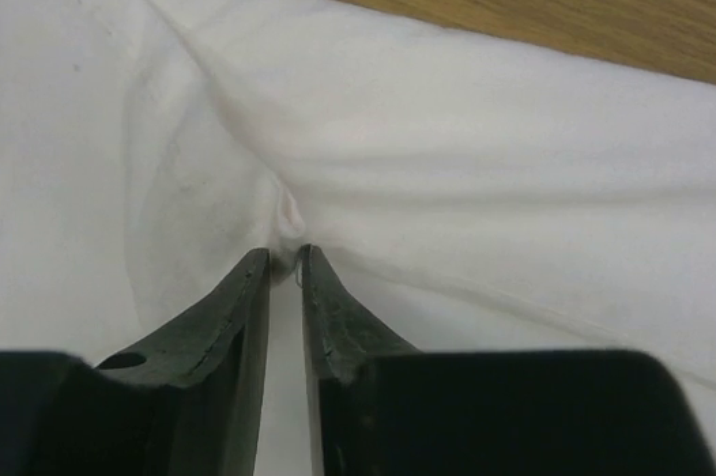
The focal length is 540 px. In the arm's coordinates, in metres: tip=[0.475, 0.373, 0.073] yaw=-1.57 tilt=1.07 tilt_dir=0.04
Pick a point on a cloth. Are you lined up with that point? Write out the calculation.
Cloth: at (97, 123)
Going straight down, the gripper lands at: (291, 265)
Gap right in the image ≈ -0.066 m
Gap up in the image ≈ 0.049 m
Image right, in the arm's axes = (cos(yaw), sin(yaw)) = (cos(-1.57), sin(-1.57)) = (0.001, -1.000)
Image up, in the arm's axes = (-sin(yaw), cos(yaw)) = (1.000, 0.001)
Move = gap right · image right + gap up · image up = -0.066 · (0.001, -1.000) + 0.049 · (1.000, 0.001) = (0.049, 0.066) m
Goal = tip + move = (0.475, 0.373) + (0.049, 0.066) = (0.524, 0.439) m
Length of the move = √(0.049² + 0.066²) = 0.082 m
Lined up (within 0.02 m)? 0.082 ≥ 0.02, so no
